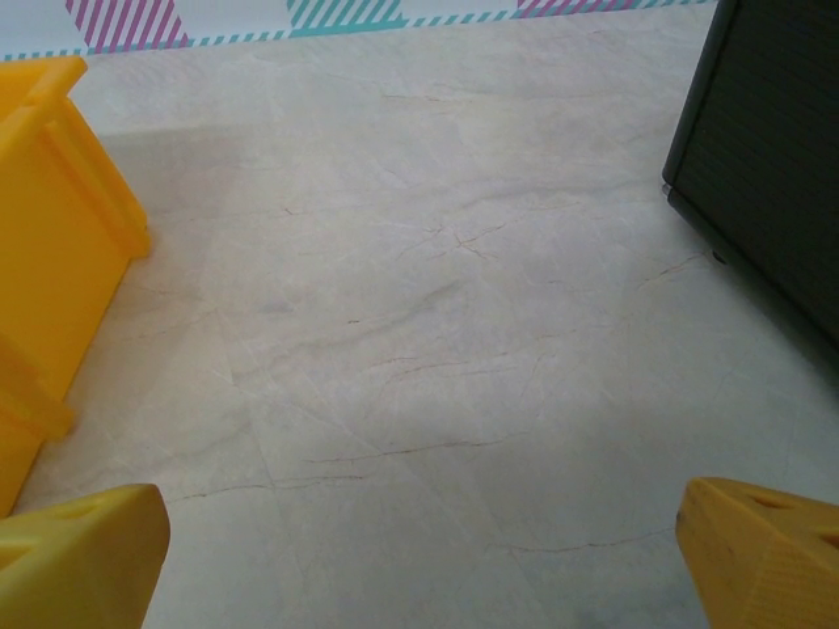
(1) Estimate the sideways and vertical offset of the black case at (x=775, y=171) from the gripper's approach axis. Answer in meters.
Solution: right 0.112 m, up 0.043 m
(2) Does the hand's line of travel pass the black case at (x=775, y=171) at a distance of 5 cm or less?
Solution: nope
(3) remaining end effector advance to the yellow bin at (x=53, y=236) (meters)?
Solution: 0.109 m
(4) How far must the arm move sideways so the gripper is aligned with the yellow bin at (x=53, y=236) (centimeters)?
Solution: left 13.2 cm
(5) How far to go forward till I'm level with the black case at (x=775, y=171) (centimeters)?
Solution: 9.7 cm
